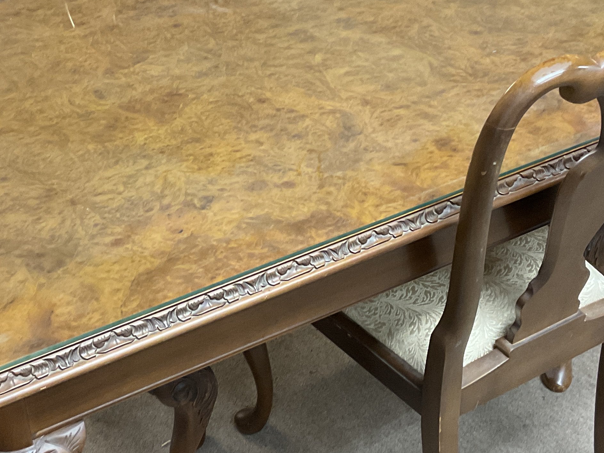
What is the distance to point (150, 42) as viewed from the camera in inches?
57.3

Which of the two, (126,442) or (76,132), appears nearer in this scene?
(76,132)

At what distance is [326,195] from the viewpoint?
3.77 ft

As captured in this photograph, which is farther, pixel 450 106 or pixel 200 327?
pixel 450 106

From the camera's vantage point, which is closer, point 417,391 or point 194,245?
point 194,245

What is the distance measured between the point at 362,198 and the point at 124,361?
13.3 inches

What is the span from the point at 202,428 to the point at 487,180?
65cm

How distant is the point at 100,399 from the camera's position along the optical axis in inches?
41.2

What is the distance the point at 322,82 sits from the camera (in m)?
1.36

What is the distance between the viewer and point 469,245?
111 cm

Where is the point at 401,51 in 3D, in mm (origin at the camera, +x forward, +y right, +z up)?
(1440, 151, 266)

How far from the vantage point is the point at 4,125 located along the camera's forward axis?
126 cm

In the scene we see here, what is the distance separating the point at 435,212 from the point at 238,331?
274 millimetres

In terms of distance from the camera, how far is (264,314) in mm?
1124

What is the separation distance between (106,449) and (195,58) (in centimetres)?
74

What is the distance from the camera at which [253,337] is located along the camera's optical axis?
3.71 ft

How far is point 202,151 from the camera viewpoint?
122 centimetres

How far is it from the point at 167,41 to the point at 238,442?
2.41 feet

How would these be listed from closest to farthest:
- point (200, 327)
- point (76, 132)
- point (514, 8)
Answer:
point (200, 327) < point (76, 132) < point (514, 8)

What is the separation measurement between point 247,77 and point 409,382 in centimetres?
49

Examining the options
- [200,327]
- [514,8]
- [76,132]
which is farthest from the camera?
[514,8]

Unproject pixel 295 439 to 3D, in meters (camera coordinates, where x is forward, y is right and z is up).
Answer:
(1.75, -0.01, -0.38)

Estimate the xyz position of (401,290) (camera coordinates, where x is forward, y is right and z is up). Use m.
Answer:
(1.44, 0.15, -0.09)
